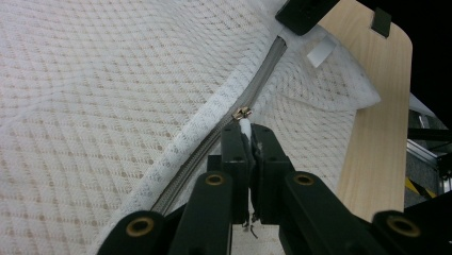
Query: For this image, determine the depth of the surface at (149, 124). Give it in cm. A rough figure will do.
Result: Roughly 13 centimetres.
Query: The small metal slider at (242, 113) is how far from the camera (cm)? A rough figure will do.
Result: About 14 centimetres.
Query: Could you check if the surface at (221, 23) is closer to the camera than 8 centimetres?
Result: No
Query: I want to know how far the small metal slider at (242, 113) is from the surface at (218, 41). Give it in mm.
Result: I'd say 66 millimetres.
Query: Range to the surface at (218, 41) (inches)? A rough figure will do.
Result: Depth: 7 inches.
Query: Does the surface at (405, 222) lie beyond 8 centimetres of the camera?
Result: No
